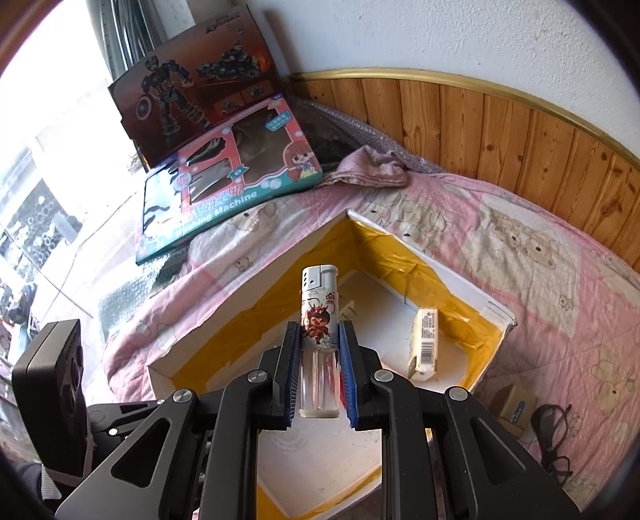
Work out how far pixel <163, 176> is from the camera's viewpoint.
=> Depth: 54.7 centimeters.
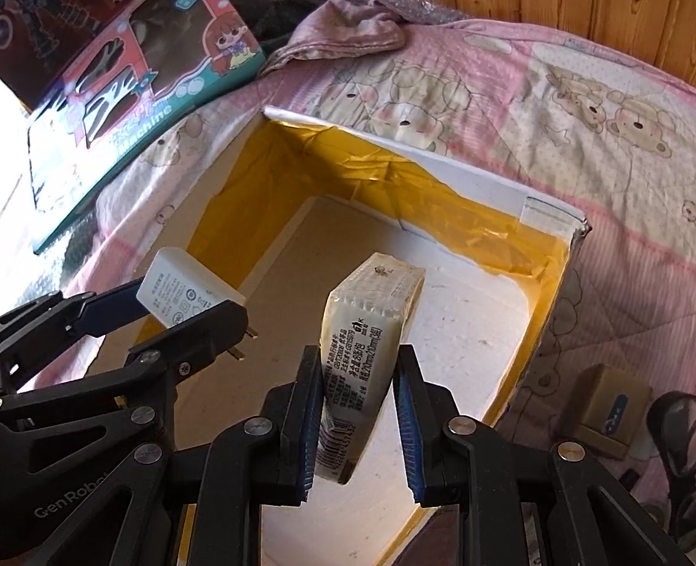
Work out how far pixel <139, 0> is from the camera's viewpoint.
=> Depth: 38.8 centimeters.
